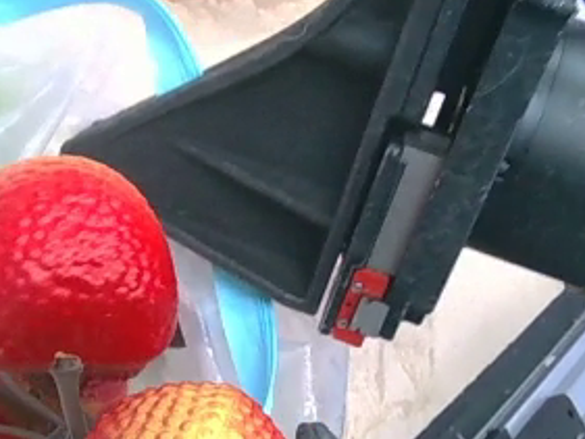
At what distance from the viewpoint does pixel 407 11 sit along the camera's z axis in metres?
0.170

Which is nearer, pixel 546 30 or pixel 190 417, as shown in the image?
pixel 190 417

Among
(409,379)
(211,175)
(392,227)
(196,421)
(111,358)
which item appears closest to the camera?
(196,421)

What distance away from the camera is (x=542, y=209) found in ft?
0.575

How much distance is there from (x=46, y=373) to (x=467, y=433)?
15.30 inches

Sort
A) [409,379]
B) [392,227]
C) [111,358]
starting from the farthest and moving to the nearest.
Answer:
[409,379]
[392,227]
[111,358]

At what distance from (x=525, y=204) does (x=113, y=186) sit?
8.8 cm

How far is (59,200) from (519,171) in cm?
9.5

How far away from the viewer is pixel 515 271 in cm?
59.3

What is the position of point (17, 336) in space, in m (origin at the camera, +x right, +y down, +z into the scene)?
(-0.044, 0.019, 0.126)

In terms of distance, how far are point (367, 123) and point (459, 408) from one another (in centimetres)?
33.9

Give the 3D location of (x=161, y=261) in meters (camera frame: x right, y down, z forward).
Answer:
(-0.023, 0.007, 0.140)

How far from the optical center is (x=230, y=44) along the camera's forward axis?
18.83 inches

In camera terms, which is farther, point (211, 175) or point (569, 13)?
point (211, 175)

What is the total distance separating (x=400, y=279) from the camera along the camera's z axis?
6.92 inches

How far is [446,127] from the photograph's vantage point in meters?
0.179

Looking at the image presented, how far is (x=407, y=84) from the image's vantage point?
16.9cm

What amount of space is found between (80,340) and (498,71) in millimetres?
90

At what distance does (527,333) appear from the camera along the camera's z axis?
1.868ft

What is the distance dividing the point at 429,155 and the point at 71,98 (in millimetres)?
97

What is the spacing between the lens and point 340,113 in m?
0.186

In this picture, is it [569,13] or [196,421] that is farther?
[569,13]

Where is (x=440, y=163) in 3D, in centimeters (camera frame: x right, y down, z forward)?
(3.0, -1.1, 16.8)
